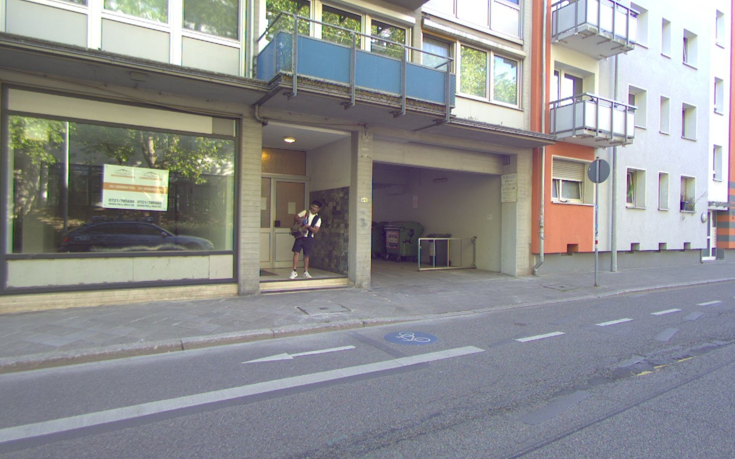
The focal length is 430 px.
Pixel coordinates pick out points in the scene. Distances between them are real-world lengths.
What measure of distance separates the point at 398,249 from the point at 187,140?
8722mm

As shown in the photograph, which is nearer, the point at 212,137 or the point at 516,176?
the point at 212,137

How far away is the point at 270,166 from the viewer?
35.9 feet

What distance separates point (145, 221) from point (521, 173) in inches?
653

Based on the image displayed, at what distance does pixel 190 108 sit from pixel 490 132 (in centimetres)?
696

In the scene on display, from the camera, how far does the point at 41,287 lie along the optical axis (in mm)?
6545

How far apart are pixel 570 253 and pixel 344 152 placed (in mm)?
8325

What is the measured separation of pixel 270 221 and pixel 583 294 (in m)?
7.66

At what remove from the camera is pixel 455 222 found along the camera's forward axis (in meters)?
14.4

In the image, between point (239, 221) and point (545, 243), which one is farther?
point (545, 243)

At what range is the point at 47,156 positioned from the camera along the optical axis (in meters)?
10.7

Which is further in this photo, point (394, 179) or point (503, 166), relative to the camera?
point (394, 179)

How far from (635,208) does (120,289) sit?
1603 centimetres

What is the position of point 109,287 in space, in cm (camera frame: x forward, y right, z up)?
(705, -434, -93)

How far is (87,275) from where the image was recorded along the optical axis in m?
6.90

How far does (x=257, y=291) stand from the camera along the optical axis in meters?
8.21

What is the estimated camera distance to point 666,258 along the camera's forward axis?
666 inches

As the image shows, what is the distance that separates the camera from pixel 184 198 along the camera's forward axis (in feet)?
43.5

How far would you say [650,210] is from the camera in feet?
51.9

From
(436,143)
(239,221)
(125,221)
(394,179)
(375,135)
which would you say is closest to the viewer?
(239,221)

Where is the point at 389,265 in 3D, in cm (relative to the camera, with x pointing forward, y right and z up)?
(1309, 66, -105)

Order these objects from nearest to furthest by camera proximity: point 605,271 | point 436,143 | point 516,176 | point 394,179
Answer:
point 436,143, point 516,176, point 605,271, point 394,179

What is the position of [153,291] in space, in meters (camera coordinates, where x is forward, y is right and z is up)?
(7.40, -3.77, -1.04)
